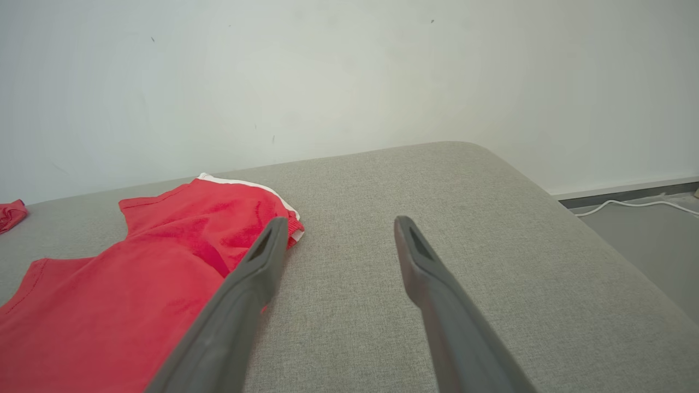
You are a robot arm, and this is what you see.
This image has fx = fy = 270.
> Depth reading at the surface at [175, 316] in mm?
227 millimetres
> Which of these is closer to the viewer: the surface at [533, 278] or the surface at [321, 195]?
the surface at [533, 278]
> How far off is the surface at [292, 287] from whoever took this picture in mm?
254 millimetres
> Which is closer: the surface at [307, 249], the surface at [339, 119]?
the surface at [307, 249]
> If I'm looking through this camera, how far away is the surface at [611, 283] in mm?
227 millimetres
